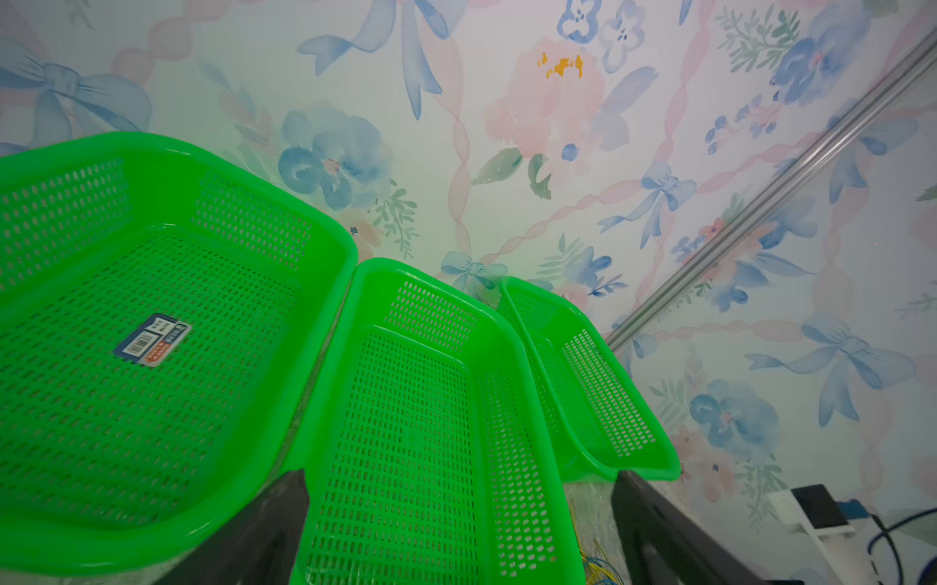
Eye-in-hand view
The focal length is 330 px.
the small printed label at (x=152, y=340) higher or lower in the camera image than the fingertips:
higher
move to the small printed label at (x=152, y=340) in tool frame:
11.5in left, then 3.4in down, then 7.8in forward
